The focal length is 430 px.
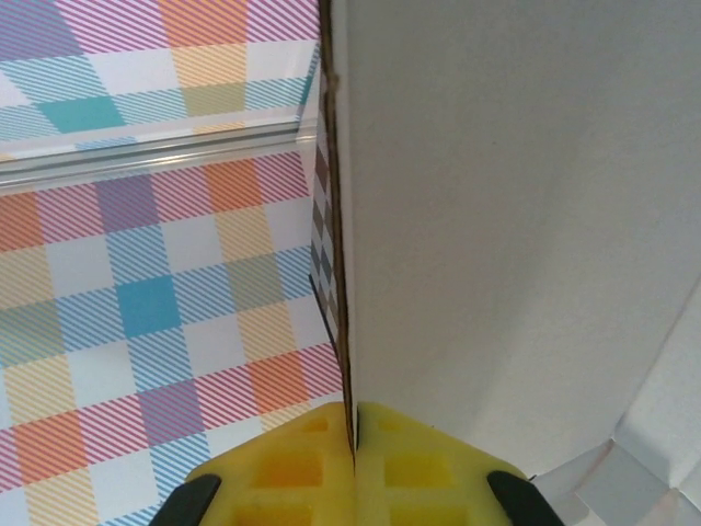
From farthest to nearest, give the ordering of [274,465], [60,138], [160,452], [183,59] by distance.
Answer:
[160,452], [60,138], [183,59], [274,465]

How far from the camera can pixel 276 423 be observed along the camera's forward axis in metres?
0.721

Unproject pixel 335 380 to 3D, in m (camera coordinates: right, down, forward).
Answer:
(-0.017, 0.203, 0.753)

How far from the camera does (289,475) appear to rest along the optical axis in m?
0.073

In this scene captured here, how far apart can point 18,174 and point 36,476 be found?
0.457 metres

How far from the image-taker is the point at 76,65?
47.7 cm

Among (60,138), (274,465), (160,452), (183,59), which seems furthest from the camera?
(160,452)

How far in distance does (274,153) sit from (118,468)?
1.880ft

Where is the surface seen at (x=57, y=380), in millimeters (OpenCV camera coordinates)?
(-442, 178, 654)

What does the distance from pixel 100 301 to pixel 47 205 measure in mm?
176

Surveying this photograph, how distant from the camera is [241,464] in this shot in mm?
67

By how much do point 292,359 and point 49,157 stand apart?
50.3 centimetres

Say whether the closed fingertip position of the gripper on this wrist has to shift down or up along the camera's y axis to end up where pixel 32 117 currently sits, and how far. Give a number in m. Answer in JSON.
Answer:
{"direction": "up", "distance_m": 0.227}

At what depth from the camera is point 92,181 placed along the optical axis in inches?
27.61

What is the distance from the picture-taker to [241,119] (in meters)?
0.704

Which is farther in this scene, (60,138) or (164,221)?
(164,221)

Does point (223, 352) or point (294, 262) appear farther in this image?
point (294, 262)

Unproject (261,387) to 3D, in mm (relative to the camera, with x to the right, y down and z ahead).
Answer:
(-142, 206, 723)

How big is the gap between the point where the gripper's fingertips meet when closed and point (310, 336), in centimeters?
66.8

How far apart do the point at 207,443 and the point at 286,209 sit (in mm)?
412

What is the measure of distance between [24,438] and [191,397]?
0.239 m

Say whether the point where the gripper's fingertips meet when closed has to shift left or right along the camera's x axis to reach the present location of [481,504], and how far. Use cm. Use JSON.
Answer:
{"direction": "right", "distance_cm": 1.7}

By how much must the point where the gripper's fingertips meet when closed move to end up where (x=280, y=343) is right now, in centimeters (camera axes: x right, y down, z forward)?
(-11.2, 10.0, 64.6)

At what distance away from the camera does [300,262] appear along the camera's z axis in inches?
30.12

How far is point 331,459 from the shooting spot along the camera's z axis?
69 millimetres

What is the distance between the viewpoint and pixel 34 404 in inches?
25.32
